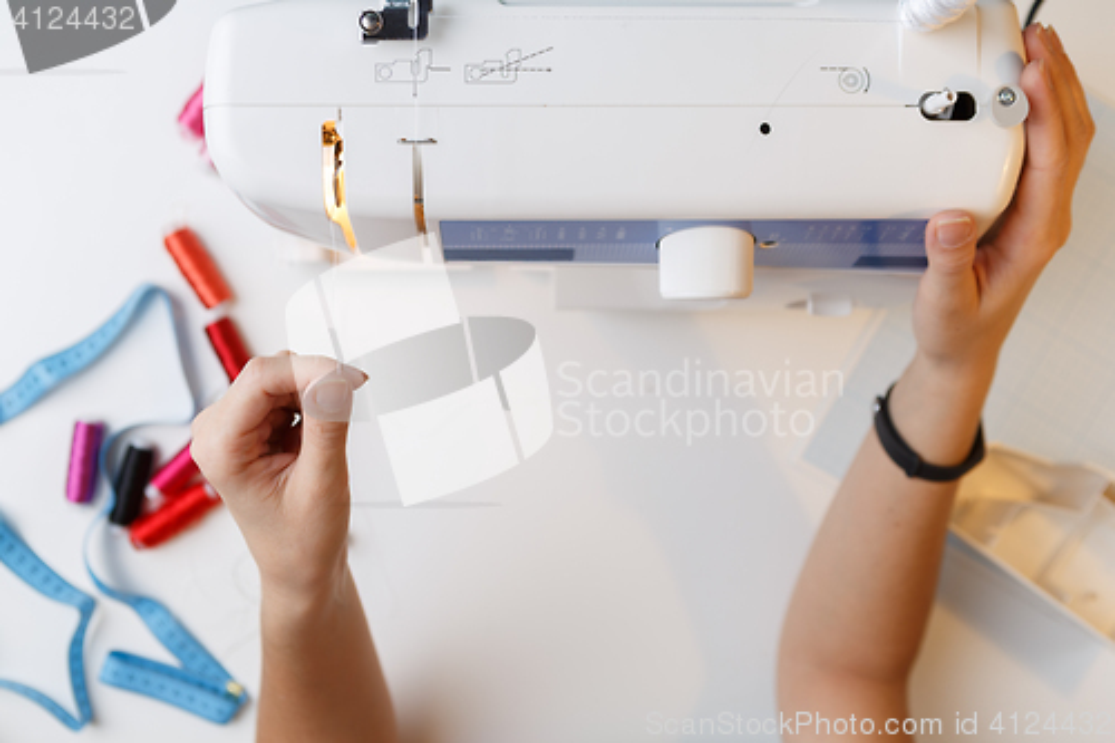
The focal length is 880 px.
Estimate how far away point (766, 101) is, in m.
0.36
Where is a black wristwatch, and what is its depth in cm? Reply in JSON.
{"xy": [913, 456], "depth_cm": 45.7}
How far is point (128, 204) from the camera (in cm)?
53.3
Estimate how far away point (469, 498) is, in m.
0.54
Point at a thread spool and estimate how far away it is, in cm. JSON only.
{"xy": [172, 516], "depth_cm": 53.0}
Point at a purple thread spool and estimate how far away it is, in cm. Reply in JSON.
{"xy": [83, 460], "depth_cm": 53.1}
